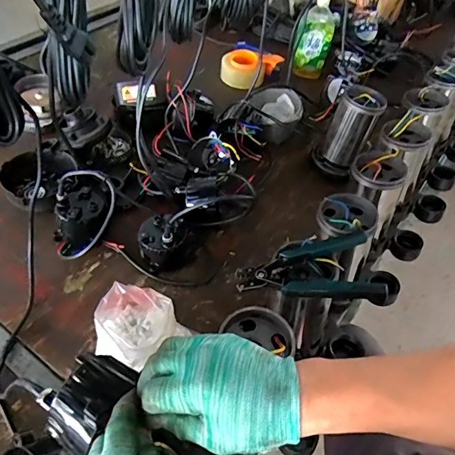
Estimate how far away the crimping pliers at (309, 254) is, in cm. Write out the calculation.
Opposite edges: (236, 271), (388, 285)
Actual span across the line of sight ≈ 19.9 cm
Apparent span = √((388 − 236)² + (285 − 271)²) = 153 px
Focal length ≈ 420 px
Depth = focal length × actual span ÷ apparent span = 420 × 19.9 ÷ 153 = 54.6 cm
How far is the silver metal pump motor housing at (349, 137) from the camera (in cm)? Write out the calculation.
Opposite edges: (372, 88), (323, 173)
Actual span across the line of sight ≈ 21.1 cm
Apparent span = √((372 − 323)² + (173 − 88)²) = 98 px
Depth = focal length × actual span ÷ apparent span = 420 × 21.1 ÷ 98 = 90.4 cm
